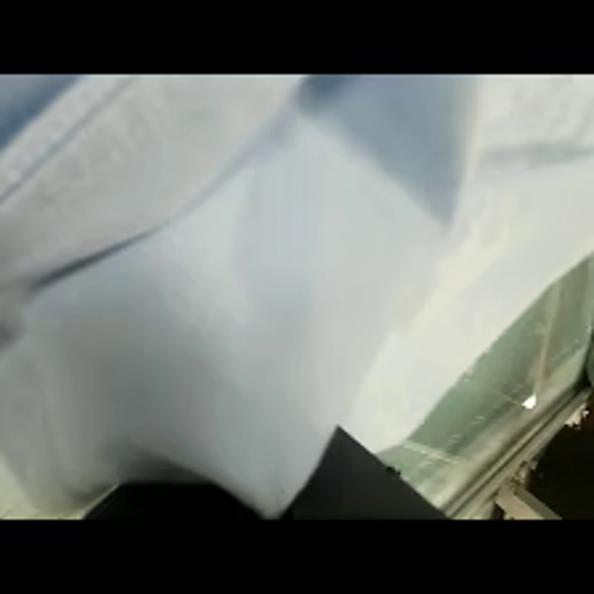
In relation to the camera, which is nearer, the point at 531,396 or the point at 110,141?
the point at 110,141

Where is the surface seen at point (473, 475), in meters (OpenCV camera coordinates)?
(0.148, 0.127, 0.480)

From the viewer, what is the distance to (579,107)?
389 mm

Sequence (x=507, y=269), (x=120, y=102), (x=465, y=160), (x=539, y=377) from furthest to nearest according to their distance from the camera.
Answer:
(x=539, y=377) → (x=507, y=269) → (x=465, y=160) → (x=120, y=102)

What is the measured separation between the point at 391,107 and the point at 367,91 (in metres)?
0.018

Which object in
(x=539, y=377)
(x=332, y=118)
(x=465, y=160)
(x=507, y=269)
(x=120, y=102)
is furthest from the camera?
(x=539, y=377)

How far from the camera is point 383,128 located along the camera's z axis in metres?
0.246

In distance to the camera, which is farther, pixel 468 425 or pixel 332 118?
pixel 468 425

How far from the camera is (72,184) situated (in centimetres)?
15.6

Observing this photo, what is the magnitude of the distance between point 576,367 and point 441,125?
0.416 meters

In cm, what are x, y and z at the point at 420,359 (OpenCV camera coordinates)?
(7.7, 2.8, 34.3)

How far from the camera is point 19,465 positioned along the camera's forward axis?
174 millimetres

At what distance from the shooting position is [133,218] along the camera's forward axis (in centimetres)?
17.3

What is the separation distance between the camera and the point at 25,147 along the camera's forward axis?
0.144 meters

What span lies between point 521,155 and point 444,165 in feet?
0.277

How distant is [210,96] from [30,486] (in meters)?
0.121

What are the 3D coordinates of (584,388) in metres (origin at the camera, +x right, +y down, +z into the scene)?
(0.319, 0.084, 0.660)

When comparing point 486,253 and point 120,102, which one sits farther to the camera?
point 486,253

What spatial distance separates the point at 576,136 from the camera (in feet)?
1.318

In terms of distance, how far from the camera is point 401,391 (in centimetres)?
33.8

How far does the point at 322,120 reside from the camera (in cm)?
21.7

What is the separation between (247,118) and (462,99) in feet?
0.438

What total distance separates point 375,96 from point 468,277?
150mm
